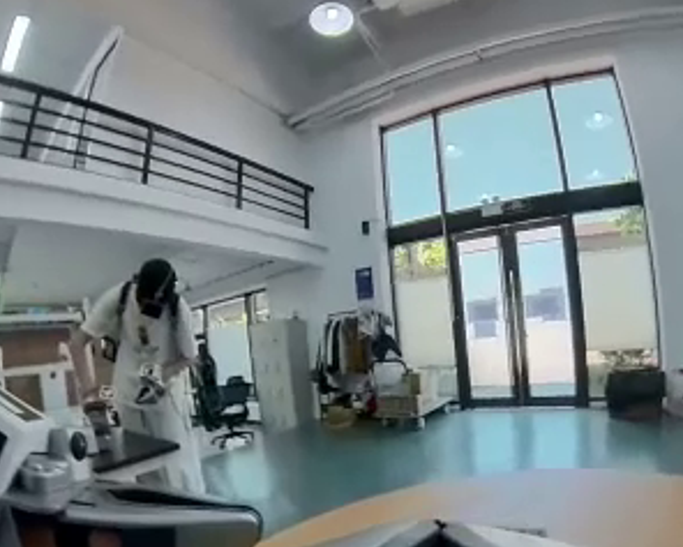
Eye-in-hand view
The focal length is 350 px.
(1) So is the spot at [626, 411] further from the camera than 2m, would you say? Return a boolean.
Solution: True
(2) depth of the spot at [338, 169] relative to the spot at [294, 511], how much more
Roughly is fine.
Solution: That's about 3.3m.
(3) dist the spot at [169, 153] to the spot at [626, 93]? Roughly is fine.
Solution: It comes to 5.2m.
(4) Which has the lower depth value, the spot at [370, 141] or the spot at [169, 153]?
Solution: The spot at [169, 153], by the look of it.
(5) How much further from the camera does the spot at [220, 160] appear to be than the spot at [626, 93]? Roughly is fine.
Solution: Just about 1.5m.
(6) Say how far the spot at [370, 141] is from the spot at [220, 160]. Roughly is fine.
Solution: Looks like 2.0m.
(7) How much distance lies between the spot at [626, 411] and the spot at [294, 511], point to point? Roughly is fine.
Solution: Estimated: 3.2m.
